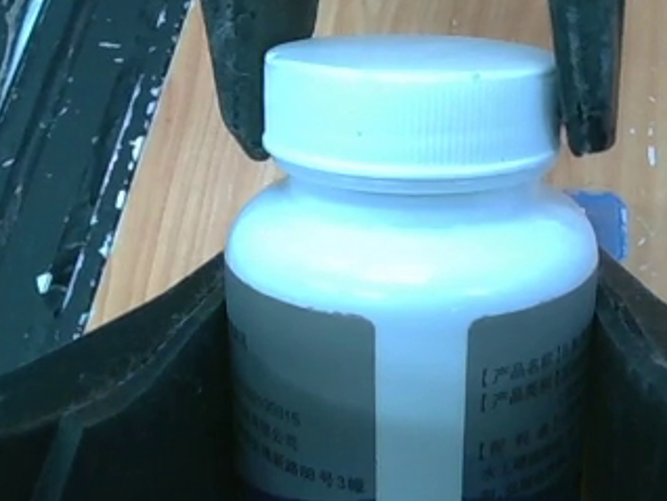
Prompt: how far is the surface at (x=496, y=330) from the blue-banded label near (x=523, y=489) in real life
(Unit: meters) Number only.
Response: 0.022

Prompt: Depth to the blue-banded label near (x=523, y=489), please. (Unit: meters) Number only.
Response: 0.100

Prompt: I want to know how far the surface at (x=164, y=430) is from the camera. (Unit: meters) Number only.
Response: 0.098

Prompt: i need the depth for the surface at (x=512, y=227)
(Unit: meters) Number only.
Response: 0.093

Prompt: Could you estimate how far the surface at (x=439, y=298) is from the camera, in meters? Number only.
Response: 0.089

